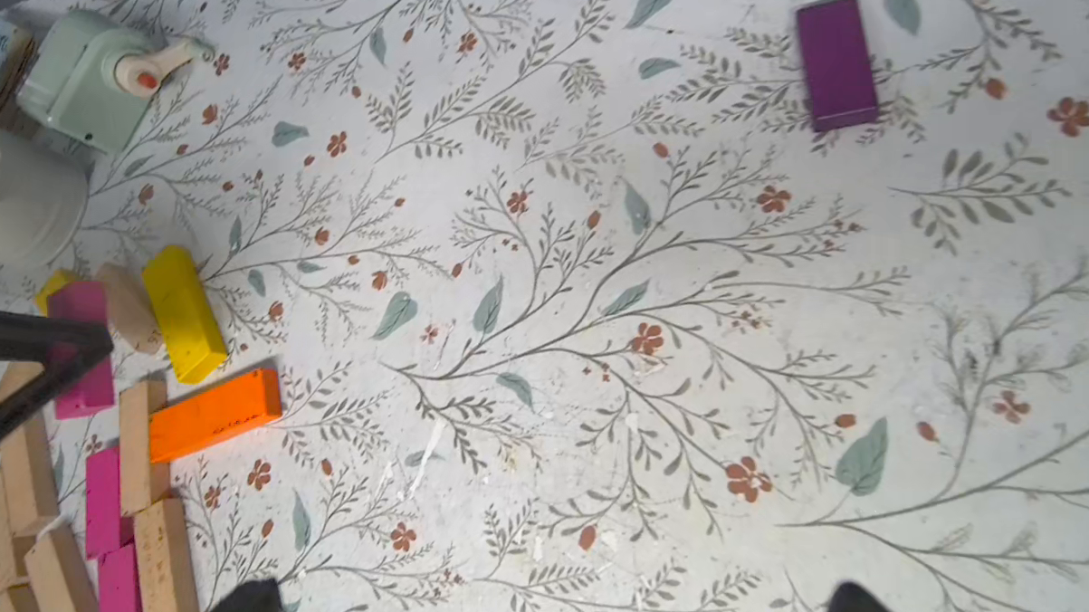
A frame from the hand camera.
(1) Please tell me the depth of the mint-green crank sharpener at (x=89, y=81) as seen from the camera. (Unit: centimetres) Round it. Just the number.
Solution: 44
(2) What distance is there between the mint-green crank sharpener at (x=89, y=81) and the lone purple block at (x=836, y=64) in centimetres? Round it. Just the number.
Solution: 50
(3) Check the length of the lone purple block at (x=836, y=64). (Unit: centimetres) Round it. Just the number.
Solution: 6
